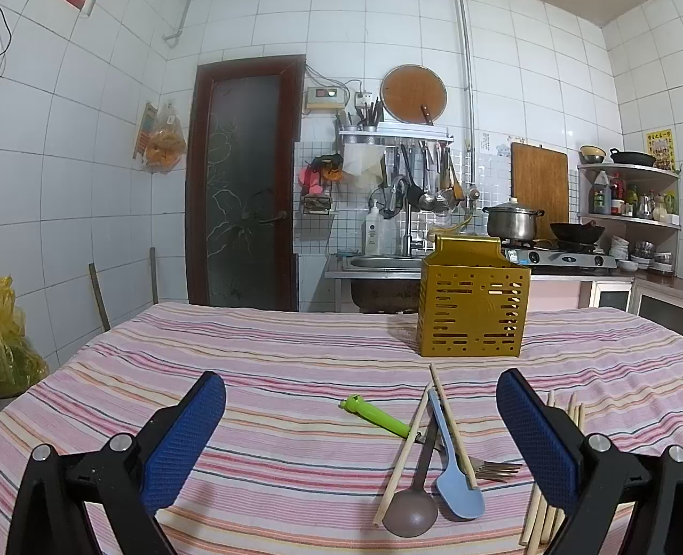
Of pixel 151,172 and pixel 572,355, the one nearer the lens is pixel 572,355.
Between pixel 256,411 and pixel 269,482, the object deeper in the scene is pixel 256,411.
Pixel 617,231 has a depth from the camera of 1.645 metres.
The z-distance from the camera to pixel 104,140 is 1.169 metres.
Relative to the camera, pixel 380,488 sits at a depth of 0.198 metres.
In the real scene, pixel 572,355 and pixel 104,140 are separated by 1.835 metres, point to point.
